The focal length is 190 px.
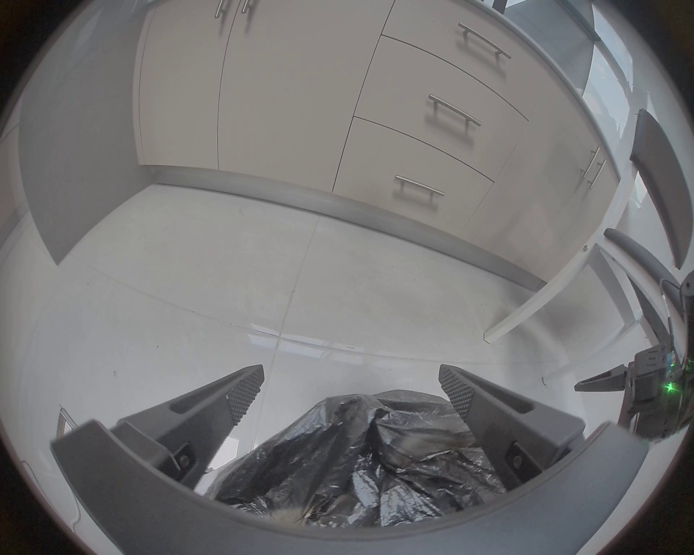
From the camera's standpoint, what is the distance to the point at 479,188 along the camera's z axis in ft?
1.525

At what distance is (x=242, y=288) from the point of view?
0.361 meters

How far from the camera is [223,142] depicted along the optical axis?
41.2 centimetres

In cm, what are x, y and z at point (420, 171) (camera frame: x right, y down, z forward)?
(20.7, -29.6, 46.1)

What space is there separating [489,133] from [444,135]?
0.139 m

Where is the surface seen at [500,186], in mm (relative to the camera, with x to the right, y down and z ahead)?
(480, -284, 445)

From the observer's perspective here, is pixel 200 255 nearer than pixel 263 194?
Yes

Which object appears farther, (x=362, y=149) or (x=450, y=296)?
(x=450, y=296)

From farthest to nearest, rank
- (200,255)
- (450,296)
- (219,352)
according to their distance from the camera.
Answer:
(450,296) > (200,255) > (219,352)

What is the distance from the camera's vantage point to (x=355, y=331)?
1.222ft

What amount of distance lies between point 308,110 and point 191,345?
57.3 centimetres

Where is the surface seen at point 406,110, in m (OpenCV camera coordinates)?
(0.146, -0.408, 0.350)

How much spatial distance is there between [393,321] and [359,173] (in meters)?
0.405

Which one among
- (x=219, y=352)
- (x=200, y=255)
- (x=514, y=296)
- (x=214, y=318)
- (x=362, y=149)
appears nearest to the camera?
(x=219, y=352)

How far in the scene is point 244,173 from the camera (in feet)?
1.601

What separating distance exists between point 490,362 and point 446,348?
161 mm

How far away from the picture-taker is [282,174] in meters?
0.494

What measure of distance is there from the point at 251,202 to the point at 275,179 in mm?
143

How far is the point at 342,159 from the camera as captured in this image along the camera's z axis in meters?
0.459

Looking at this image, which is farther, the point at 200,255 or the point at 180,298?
the point at 200,255

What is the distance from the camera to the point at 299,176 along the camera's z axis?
0.498 metres

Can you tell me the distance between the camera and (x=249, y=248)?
44.2 cm

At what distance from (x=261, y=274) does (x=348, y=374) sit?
0.921 feet
